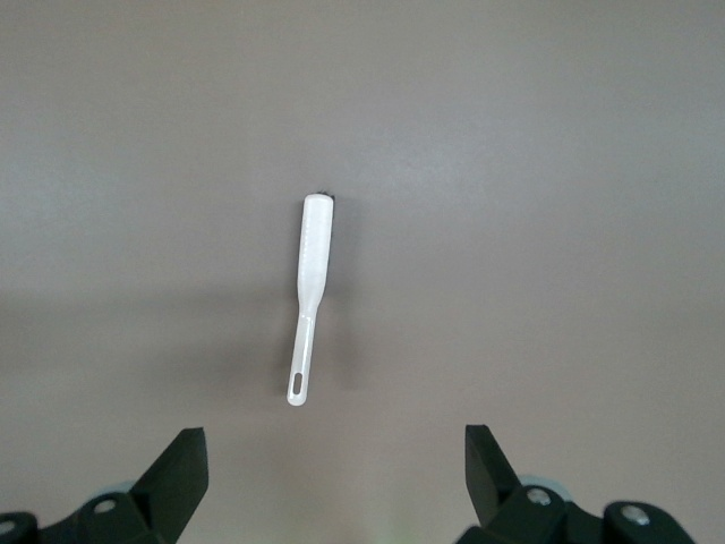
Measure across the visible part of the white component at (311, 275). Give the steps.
Real span ≈ 27.4 cm
Opposite edges: (299, 404), (319, 194)
Span in pixels = √((319 − 299)² + (404 − 194)²) = 211 px
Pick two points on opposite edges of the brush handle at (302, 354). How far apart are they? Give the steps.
Real span ≈ 11.7 cm
Opposite edges: (295, 405), (308, 315)
Span in pixels = √((308 − 295)² + (405 − 315)²) = 91 px
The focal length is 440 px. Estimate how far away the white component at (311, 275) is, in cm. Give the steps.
Distance from the camera = focal length × real span / span in pixels = 440 × 27.4 / 211 = 57.1 cm
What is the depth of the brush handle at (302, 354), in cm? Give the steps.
Distance from the camera = focal length × real span / span in pixels = 440 × 11.7 / 91 = 56.6 cm
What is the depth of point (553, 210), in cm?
62.4
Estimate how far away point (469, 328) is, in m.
0.645
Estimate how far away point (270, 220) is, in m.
0.618
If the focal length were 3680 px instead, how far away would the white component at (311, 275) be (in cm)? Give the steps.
Distance from the camera = focal length × real span / span in pixels = 3680 × 27.4 / 211 = 477.9 cm
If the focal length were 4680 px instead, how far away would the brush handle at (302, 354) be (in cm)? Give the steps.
Distance from the camera = focal length × real span / span in pixels = 4680 × 11.7 / 91 = 601.7 cm
